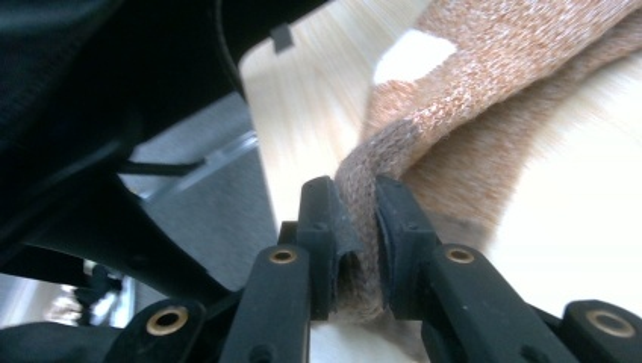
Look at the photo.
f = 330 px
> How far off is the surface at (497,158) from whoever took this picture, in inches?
Roughly 6.7 in.
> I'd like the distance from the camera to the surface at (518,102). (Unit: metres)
Roughly 0.173 m.
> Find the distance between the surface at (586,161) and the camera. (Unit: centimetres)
Roughly 15.6 cm.
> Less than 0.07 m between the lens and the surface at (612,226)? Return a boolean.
False
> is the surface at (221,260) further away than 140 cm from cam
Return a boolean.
False
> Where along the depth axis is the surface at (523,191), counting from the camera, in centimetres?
Roughly 16.1 cm.
